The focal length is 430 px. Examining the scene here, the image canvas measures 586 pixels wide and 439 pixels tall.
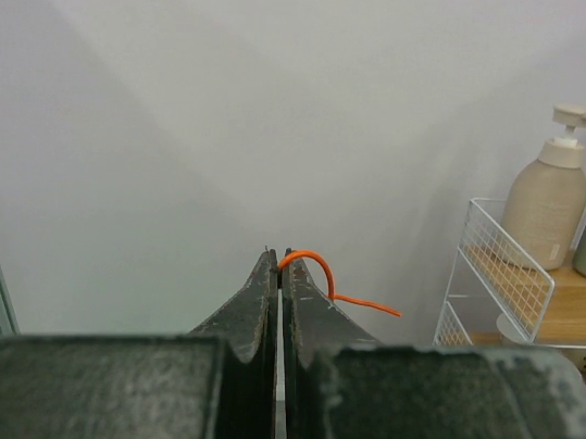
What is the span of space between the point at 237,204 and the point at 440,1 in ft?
1.366

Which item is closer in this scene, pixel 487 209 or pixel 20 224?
pixel 20 224

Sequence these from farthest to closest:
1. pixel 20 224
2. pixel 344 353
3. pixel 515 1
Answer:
pixel 20 224
pixel 515 1
pixel 344 353

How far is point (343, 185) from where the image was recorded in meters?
0.689

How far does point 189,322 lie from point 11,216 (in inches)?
13.29

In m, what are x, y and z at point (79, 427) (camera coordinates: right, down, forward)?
(-0.015, 0.015, 0.030)

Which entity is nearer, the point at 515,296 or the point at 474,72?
the point at 515,296

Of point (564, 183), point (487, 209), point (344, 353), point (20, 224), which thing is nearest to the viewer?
point (344, 353)

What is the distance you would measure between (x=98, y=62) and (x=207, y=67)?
0.145m

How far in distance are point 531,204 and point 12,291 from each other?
0.793 m

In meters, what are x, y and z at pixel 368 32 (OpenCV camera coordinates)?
(0.104, -0.262, 0.586)

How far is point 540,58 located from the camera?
24.85 inches

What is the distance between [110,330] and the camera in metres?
0.766

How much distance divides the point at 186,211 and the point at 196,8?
0.298m

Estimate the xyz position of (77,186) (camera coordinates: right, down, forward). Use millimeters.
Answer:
(-325, -50, 635)

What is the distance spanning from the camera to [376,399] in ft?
0.103

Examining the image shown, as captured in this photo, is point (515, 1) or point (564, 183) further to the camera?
point (515, 1)

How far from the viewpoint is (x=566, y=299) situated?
500 millimetres

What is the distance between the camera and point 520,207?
532mm

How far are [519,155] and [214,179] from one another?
500 mm

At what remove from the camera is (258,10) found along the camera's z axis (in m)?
0.557

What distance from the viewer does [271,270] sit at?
0.127 metres

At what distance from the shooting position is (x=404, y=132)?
0.660m
